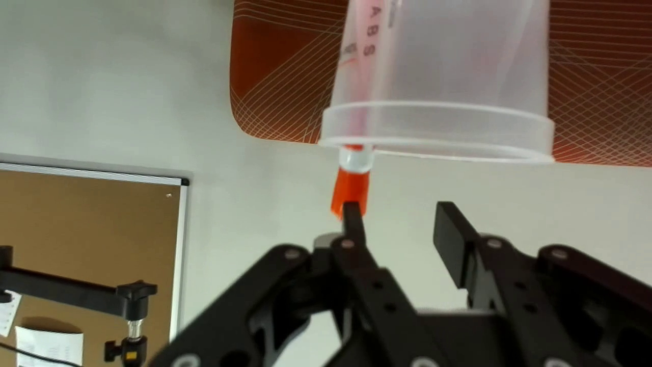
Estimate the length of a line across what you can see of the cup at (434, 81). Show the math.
Actual size ~ 7.2 cm
Edges: (334, 81), (547, 81)
Apparent size = 547 - 334 = 213 px
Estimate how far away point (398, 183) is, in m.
1.013
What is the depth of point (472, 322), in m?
0.092
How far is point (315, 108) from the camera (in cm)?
84.7
